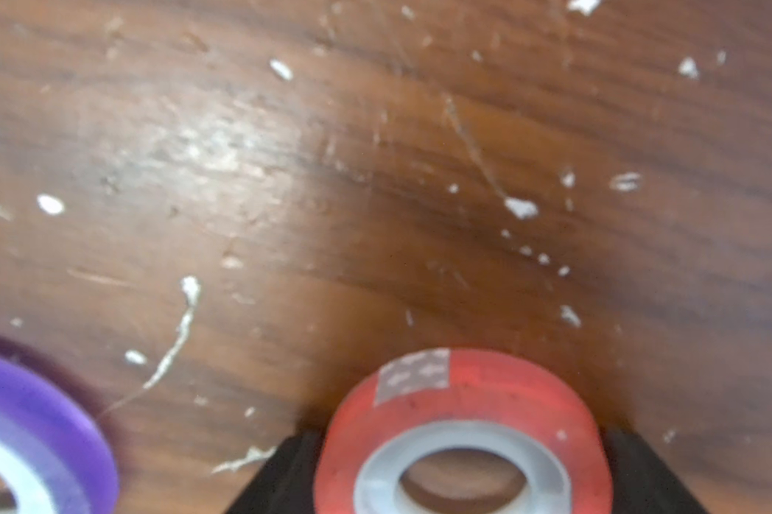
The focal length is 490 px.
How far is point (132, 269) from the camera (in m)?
0.084
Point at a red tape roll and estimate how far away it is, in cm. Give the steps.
Pixel: (441, 400)
Endpoints: (317, 475), (610, 475)
Size in the image = 610 - 317 = 293 px
Physical size ≈ 5.1 cm
Distance from the camera = focal length · physical size / size in the image = 490 · 5.1 / 293 = 8.5 cm
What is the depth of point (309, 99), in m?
0.075
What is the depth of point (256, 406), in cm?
9.5
